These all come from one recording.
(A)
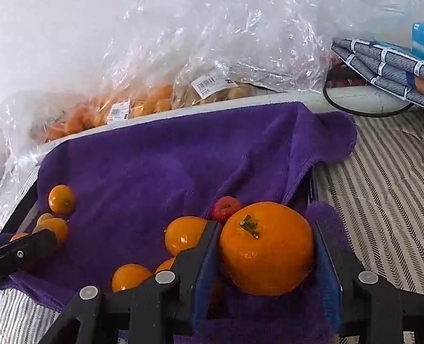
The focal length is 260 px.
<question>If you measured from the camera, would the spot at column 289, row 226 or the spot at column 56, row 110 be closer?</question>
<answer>The spot at column 289, row 226.</answer>
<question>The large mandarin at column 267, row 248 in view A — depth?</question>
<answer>9.4 cm.</answer>
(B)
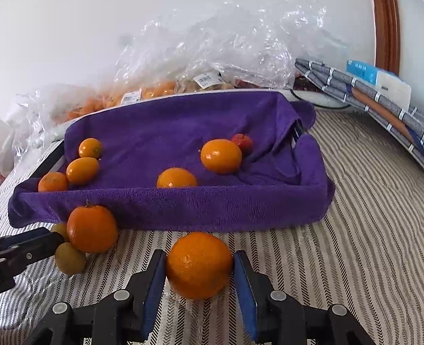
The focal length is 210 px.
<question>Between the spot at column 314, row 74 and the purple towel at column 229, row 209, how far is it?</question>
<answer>30.6 cm.</answer>
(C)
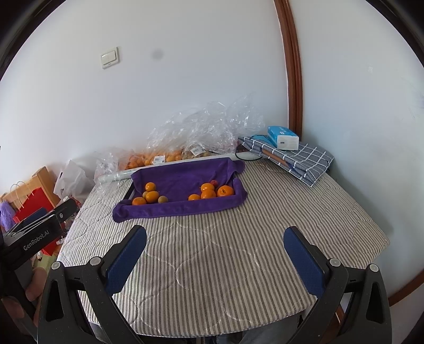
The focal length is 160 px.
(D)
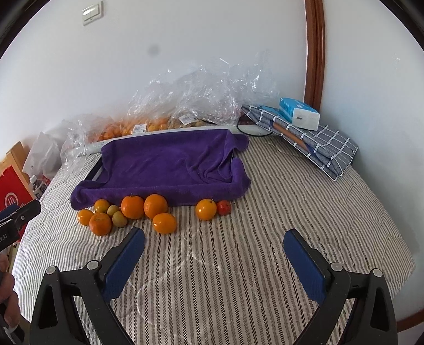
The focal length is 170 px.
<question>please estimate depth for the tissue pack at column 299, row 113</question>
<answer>40.8 cm.</answer>
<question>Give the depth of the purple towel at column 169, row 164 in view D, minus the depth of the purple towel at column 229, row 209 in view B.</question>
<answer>23.0 cm.</answer>
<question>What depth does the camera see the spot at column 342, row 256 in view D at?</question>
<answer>18.0 cm.</answer>
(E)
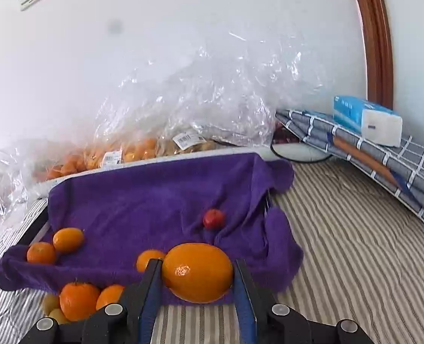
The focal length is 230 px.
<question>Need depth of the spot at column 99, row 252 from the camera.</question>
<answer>23.9 cm.</answer>
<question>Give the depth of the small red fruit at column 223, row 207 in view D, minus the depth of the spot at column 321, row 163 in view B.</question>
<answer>10.5 cm.</answer>
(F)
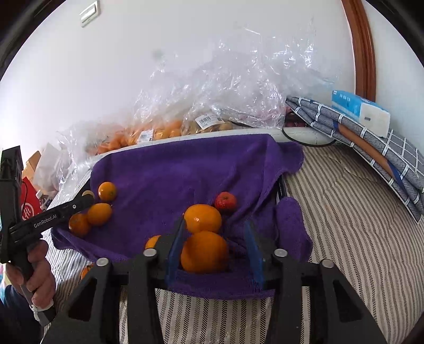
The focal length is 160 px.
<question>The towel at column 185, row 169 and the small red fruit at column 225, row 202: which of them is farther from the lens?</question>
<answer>The towel.</answer>
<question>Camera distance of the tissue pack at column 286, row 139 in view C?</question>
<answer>53.9 cm.</answer>
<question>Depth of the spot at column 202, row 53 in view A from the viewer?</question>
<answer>34.1 cm.</answer>
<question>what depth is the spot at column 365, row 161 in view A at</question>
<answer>20.0 cm.</answer>
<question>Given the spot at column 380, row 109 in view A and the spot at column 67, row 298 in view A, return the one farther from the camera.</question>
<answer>The spot at column 380, row 109 in view A.</answer>
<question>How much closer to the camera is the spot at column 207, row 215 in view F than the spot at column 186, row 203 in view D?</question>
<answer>13.5 cm.</answer>
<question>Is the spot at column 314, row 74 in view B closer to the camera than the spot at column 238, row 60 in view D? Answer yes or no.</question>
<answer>Yes.</answer>
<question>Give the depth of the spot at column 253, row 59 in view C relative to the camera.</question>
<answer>55.7 cm.</answer>
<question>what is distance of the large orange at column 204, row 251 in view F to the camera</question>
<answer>11.1 cm.</answer>
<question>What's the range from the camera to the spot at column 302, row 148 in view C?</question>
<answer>57.3 cm.</answer>
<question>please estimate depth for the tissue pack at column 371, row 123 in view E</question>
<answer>31.1 cm.</answer>
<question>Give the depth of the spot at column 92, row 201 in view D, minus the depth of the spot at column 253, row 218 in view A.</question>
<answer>17.9 cm.</answer>
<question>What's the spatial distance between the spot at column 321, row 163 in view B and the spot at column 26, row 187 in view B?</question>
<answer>32.2 cm.</answer>
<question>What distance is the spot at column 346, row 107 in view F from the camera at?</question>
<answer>23.5 cm.</answer>
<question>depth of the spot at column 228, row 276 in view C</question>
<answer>25.8 cm.</answer>
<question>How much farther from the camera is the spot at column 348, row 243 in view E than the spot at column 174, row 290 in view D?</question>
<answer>3.5 cm.</answer>
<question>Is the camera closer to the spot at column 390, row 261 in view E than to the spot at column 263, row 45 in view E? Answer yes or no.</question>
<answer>Yes.</answer>
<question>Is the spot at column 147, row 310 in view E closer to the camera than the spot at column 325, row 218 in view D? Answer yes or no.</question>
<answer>Yes.</answer>
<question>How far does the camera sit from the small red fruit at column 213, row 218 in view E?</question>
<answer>24.2 cm.</answer>
